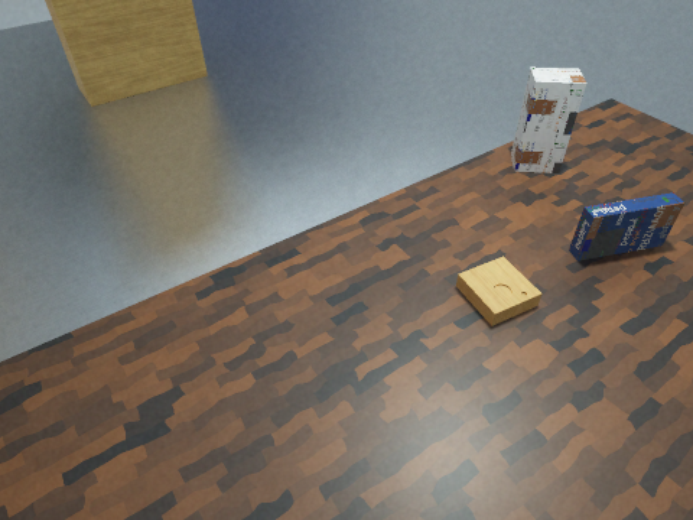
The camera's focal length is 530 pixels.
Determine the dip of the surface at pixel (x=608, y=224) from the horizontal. 90 deg
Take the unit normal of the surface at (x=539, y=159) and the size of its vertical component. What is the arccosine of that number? 90 deg
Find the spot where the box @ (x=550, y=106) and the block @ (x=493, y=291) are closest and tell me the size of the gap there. 26.5 cm
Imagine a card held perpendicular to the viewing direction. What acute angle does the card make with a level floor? 47 deg
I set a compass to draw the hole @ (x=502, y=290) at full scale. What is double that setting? 2.5 cm
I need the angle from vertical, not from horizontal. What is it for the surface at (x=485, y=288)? 90 deg
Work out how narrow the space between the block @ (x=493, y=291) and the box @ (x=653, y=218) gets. 11.3 cm
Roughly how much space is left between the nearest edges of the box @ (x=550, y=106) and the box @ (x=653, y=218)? 19.2 cm
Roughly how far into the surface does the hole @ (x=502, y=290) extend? 0.3 cm
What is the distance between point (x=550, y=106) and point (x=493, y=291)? 36.6 cm
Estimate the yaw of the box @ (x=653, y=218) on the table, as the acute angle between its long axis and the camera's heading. 79 deg
